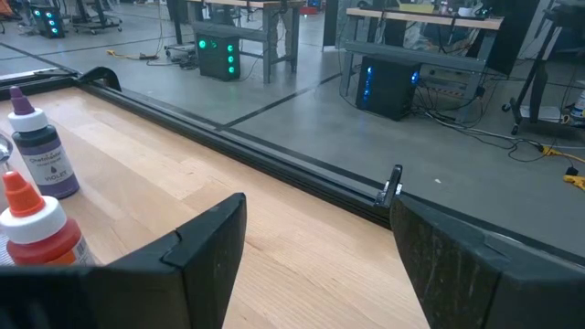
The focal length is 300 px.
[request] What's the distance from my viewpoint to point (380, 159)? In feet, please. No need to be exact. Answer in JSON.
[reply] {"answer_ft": 7}
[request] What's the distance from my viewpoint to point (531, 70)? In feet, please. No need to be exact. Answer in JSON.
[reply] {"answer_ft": 8}
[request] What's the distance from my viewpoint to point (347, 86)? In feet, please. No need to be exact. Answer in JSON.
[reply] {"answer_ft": 10}
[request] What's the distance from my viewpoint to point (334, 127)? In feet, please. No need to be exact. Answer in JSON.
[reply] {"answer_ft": 8}
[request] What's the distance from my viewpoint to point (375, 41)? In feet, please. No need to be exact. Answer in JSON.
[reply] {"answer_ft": 9}
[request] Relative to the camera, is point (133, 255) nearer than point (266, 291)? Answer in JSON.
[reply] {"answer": true}
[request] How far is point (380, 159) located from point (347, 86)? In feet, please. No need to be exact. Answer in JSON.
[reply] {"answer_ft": 4}
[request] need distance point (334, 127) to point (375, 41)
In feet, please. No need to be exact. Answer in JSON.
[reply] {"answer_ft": 3}
